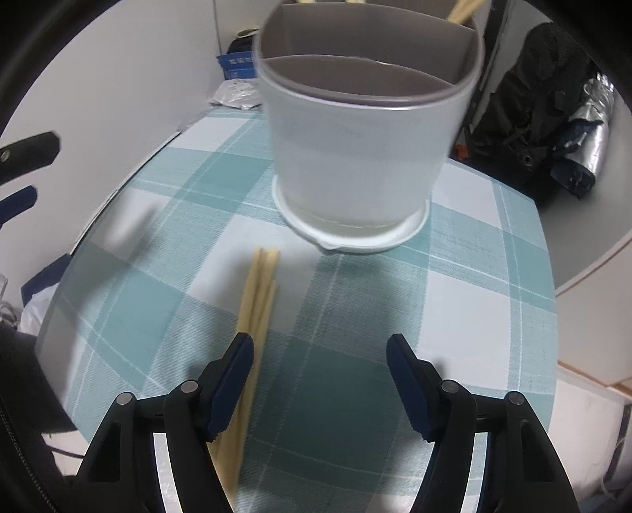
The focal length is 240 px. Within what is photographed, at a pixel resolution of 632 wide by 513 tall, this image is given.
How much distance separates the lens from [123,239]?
15.6 centimetres

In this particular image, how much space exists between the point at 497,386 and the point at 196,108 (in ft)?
4.377

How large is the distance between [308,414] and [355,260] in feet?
0.320

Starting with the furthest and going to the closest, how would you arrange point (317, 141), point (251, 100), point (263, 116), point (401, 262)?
point (251, 100), point (263, 116), point (401, 262), point (317, 141)

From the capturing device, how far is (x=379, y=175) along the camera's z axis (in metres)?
0.101

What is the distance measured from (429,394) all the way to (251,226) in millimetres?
150

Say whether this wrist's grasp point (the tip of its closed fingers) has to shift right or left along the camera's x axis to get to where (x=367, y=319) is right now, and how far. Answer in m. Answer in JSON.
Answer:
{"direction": "right", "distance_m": 0.025}

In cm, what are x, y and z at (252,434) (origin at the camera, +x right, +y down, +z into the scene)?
(-3.7, 8.4, 10.3)

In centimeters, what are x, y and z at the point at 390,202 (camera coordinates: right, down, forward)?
(3.5, -3.7, 11.7)

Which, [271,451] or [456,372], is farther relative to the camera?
[456,372]

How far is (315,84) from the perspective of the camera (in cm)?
7.8

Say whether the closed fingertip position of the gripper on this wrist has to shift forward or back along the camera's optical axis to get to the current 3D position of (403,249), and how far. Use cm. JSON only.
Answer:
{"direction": "forward", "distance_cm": 3.2}

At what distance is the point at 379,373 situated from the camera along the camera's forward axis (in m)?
0.122

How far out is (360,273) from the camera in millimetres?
151

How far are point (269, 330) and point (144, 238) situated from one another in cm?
13.2

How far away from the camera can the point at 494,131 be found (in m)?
0.277

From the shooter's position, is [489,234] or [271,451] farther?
[489,234]

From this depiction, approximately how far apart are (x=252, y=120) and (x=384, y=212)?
0.223m

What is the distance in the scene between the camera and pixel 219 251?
156 millimetres

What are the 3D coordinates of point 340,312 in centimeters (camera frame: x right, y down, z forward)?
(1.0, 2.2, 13.9)

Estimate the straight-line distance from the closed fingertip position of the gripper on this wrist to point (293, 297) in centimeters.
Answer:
3.2

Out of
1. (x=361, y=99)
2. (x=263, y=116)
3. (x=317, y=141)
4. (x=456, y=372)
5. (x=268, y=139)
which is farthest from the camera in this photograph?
(x=263, y=116)

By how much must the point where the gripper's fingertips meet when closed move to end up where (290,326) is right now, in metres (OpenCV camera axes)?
(-0.019, -0.007, 0.004)

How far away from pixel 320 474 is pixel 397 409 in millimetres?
55

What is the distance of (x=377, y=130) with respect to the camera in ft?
0.258

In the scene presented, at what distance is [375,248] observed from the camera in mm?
150

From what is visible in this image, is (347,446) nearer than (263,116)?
Yes
